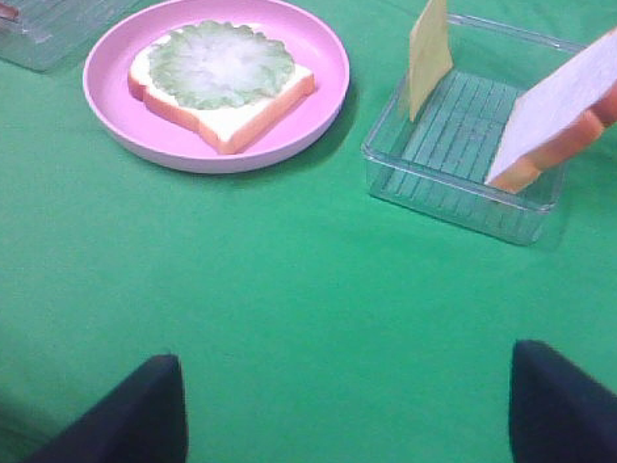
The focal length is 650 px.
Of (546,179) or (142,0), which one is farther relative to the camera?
(142,0)

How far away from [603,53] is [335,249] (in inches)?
8.77

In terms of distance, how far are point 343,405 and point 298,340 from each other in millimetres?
49

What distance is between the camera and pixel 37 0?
2.034 ft

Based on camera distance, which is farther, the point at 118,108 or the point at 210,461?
the point at 118,108

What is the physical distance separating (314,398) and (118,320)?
0.129m

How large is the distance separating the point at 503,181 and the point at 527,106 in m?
0.078

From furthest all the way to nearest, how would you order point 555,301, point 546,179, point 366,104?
point 366,104 → point 546,179 → point 555,301

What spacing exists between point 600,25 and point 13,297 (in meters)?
0.563

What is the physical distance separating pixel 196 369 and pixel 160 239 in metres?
0.102

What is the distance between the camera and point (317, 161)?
0.495 metres

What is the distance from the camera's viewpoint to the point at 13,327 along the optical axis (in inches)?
15.93

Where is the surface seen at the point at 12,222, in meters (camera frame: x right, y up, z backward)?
(-0.199, 0.006, -0.454)

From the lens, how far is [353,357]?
39.2cm

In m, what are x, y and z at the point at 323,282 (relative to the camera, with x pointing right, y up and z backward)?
(0.010, -0.033, -0.426)

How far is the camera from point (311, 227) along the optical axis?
0.455 metres

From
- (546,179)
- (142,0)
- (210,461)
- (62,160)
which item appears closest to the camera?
(210,461)

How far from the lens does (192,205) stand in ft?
1.529

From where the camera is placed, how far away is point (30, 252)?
438 mm

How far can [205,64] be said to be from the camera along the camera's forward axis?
0.527 m

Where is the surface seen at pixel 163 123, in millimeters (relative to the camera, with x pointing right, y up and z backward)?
(-112, 83, -512)

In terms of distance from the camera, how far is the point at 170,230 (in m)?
0.451

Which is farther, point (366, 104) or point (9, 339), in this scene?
point (366, 104)
